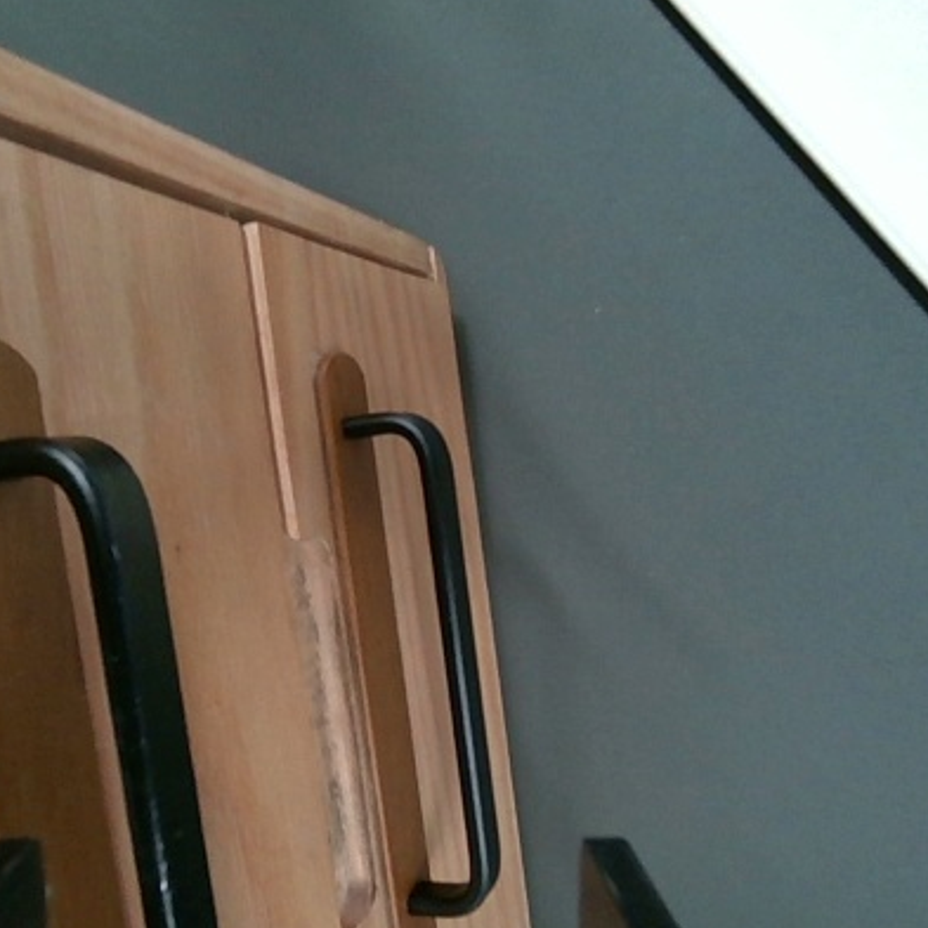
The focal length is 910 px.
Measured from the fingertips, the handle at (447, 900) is 17cm away.
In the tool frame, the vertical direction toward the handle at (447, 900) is down.
